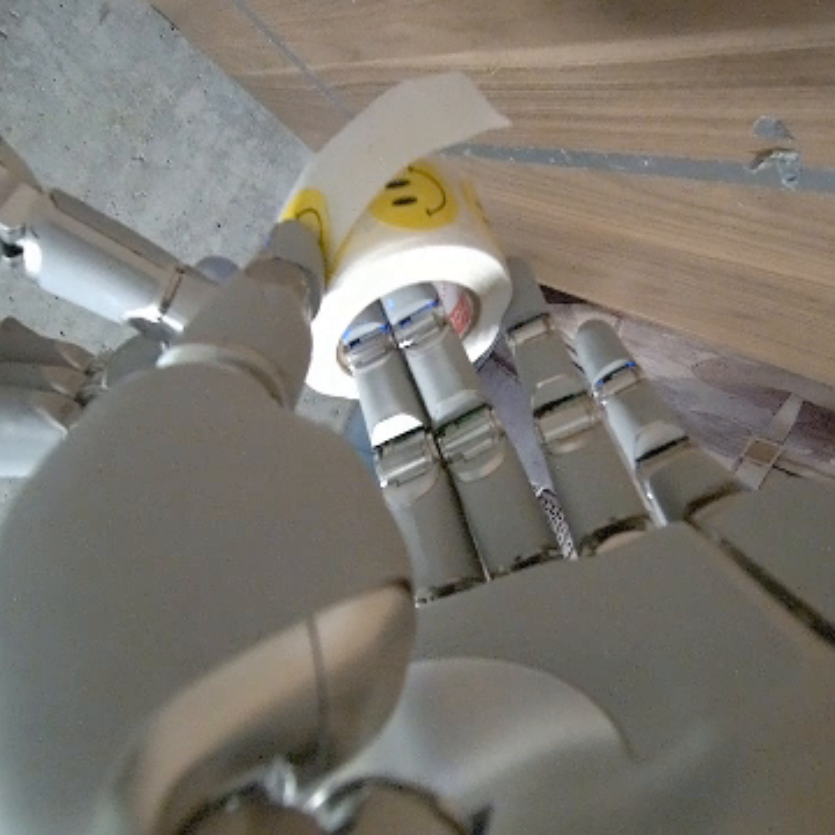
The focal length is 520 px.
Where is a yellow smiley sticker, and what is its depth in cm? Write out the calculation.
Position in the image: (411, 205)
Opposite edges: (390, 179), (436, 225)
Size in the image = sqrt((436 - 390)^2 + (225 - 179)^2) = 65 px
True size ≈ 1.8 cm
Depth = focal length * true size / size in the image = 520 * 1.8 / 65 = 14.4 cm
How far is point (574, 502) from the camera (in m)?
0.116
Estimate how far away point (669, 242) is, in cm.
38.0
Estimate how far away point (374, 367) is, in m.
0.146
